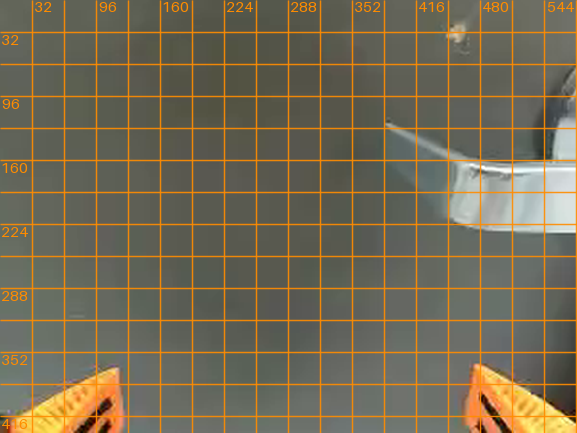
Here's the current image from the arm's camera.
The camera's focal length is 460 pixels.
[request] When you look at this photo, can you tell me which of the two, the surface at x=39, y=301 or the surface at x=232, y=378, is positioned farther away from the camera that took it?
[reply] surface at x=232, y=378
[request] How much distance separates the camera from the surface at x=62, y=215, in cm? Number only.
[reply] 21.9
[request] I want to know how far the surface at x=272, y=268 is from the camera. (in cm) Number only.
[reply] 24.0
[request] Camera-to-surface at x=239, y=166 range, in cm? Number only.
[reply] 21.2
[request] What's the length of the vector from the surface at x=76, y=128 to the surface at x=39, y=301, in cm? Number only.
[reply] 10.5
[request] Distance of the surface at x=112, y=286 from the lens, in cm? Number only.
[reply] 24.2
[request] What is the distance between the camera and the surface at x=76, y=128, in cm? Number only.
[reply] 19.9
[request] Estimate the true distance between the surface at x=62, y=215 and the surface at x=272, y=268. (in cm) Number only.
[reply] 10.5
